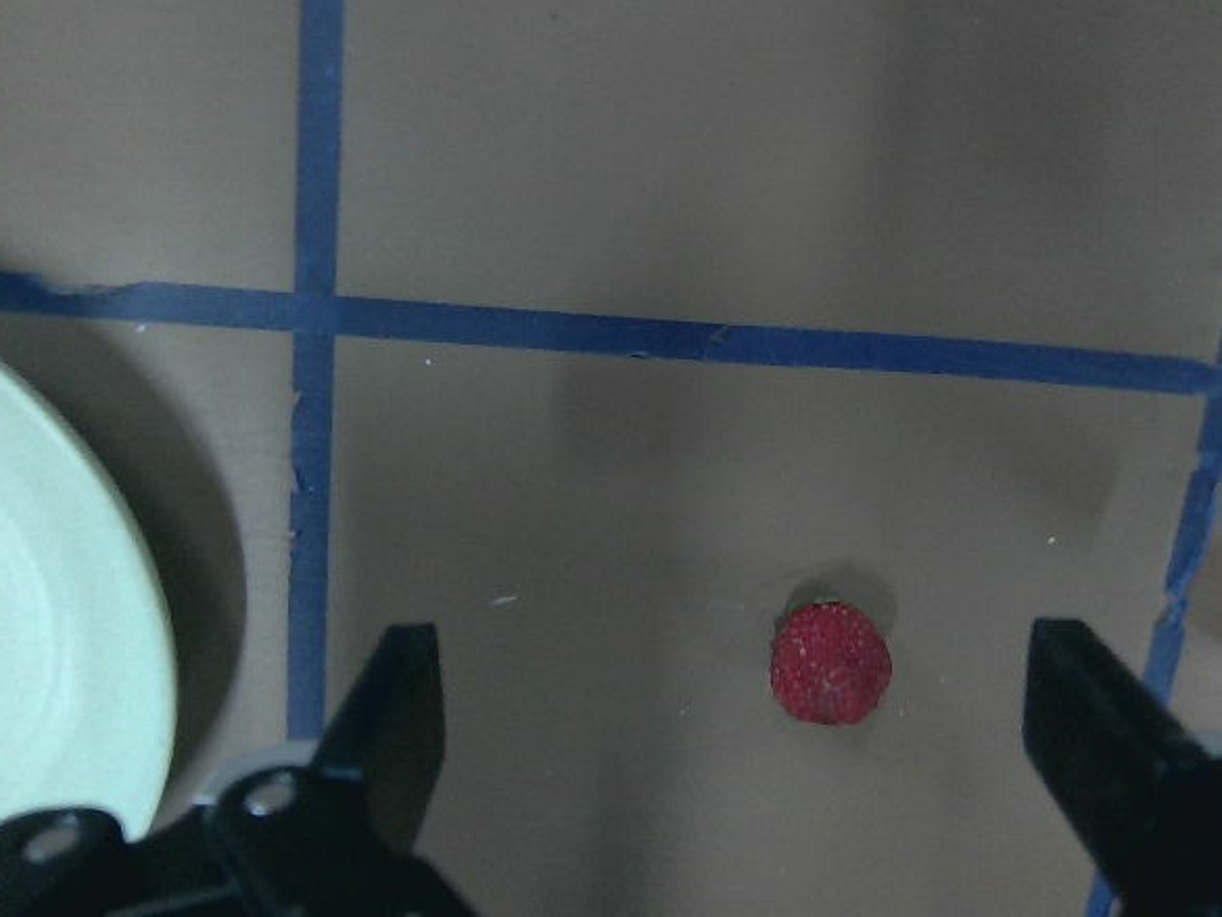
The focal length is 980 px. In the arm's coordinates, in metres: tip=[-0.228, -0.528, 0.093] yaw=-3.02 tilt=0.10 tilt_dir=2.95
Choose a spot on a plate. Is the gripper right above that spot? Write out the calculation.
Plate: pixel (74, 646)
Spot straight below the gripper: (675, 474)
Gap right in the picture ≈ -0.151 m
Gap up in the picture ≈ -0.035 m
Picture right, in the arm's axes = (cos(yaw), sin(yaw)) = (cos(-3.02), sin(-3.02)) = (-0.993, -0.121)
Picture up, in the arm's axes = (-sin(yaw), cos(yaw)) = (0.121, -0.993)
Move = gap right × picture right + gap up × picture up = -0.151 × (-0.993, -0.121) + (-0.035) × (0.121, -0.993) = (0.146, 0.053) m
Goal = tip + move = (-0.228, -0.528) + (0.146, 0.053) = (-0.082, -0.475) m
Distance to move = √(0.146² + 0.053²) = 0.155 m
Lined up (within 0.02 m)? 0.155 ≥ 0.02, so no
